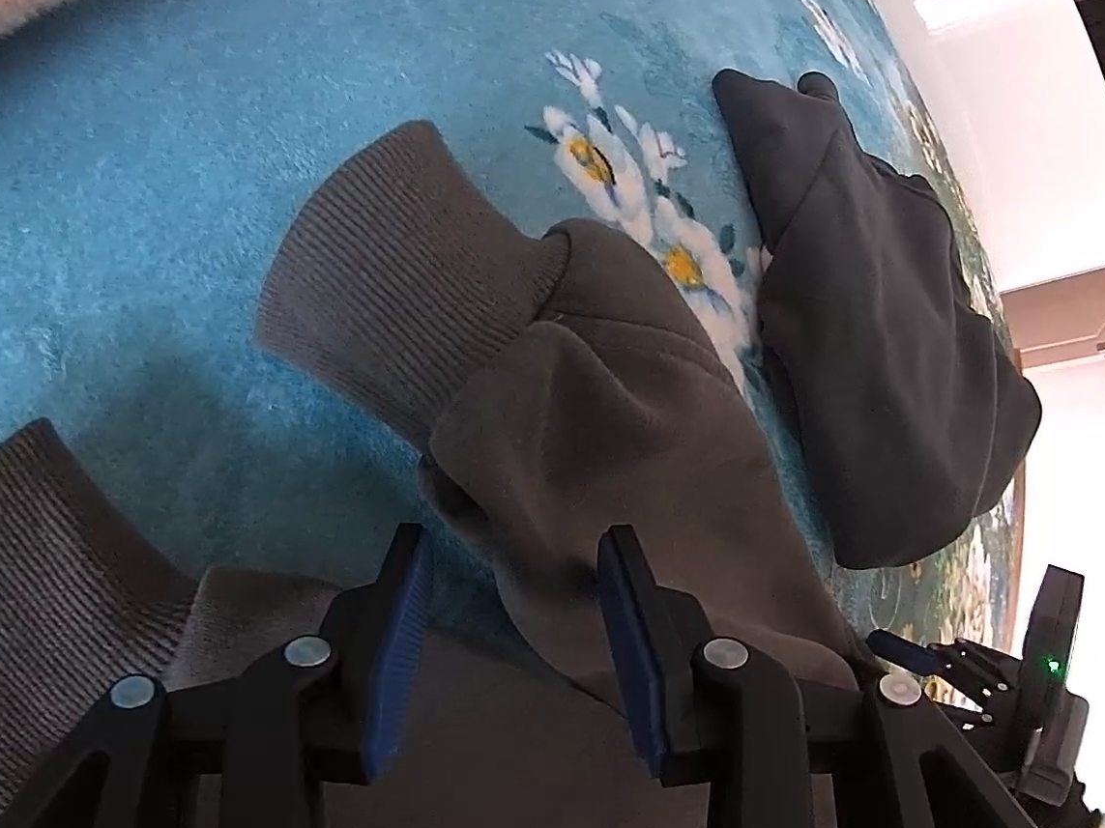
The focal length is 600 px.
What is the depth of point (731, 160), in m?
0.316
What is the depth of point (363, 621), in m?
0.082
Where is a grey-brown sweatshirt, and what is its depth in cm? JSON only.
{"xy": [560, 394], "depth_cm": 12.4}
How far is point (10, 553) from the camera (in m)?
0.081
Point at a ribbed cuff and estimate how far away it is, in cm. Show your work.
Pixel: (399, 281)
Endpoints: (308, 202), (491, 358)
Apparent span = √((491 - 308)² + (358 - 202)²) = 240 px
Physical span ≈ 5.0 cm
Depth = focal length · physical span / apparent span = 600 · 5.0 / 240 = 12.5 cm
